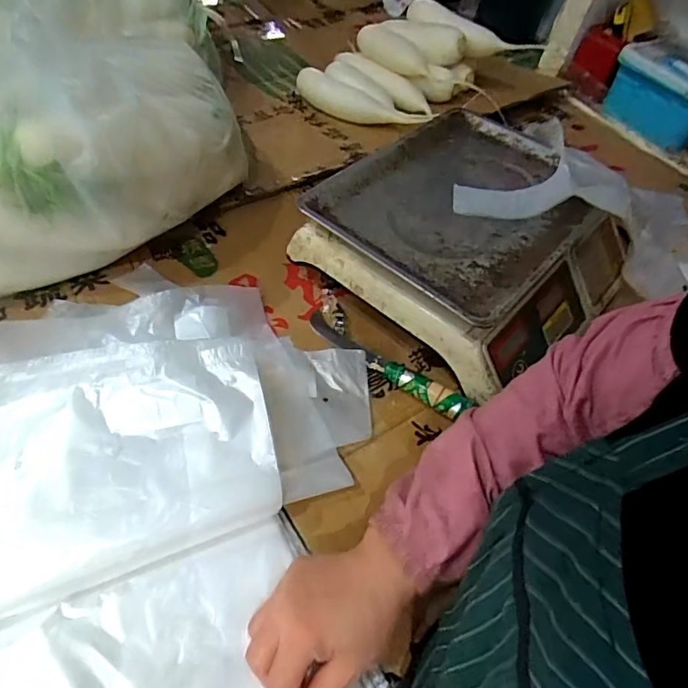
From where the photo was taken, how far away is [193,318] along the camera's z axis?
50.1 cm

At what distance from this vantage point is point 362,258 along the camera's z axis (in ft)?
1.69

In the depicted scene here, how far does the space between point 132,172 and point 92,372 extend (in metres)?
0.20

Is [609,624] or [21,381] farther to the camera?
[21,381]

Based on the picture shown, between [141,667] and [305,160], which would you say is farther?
[305,160]

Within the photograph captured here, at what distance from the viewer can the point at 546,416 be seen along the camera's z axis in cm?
37.4

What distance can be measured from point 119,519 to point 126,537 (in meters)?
0.01

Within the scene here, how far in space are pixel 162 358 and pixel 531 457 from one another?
29.6 centimetres

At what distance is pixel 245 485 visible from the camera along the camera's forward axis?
38.8cm

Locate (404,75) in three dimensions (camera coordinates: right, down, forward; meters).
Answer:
(0.104, -0.480, 0.863)

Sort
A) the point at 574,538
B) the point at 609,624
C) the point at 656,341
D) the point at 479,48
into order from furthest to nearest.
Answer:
the point at 479,48
the point at 656,341
the point at 574,538
the point at 609,624

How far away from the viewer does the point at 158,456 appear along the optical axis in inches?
14.87

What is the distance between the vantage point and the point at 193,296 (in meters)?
0.51

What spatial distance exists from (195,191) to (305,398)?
0.934 feet

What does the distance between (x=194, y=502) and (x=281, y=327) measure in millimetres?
235

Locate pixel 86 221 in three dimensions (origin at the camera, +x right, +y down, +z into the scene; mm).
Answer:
(-258, -122, 458)

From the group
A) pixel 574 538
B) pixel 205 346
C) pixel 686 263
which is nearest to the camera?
pixel 574 538

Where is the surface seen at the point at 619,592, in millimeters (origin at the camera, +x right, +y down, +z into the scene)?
(97, 89, 190)

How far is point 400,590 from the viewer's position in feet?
1.14

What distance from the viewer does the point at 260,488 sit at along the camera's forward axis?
393mm

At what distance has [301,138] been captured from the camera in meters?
0.77

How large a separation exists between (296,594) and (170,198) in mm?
417

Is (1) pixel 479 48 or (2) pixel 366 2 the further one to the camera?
(2) pixel 366 2
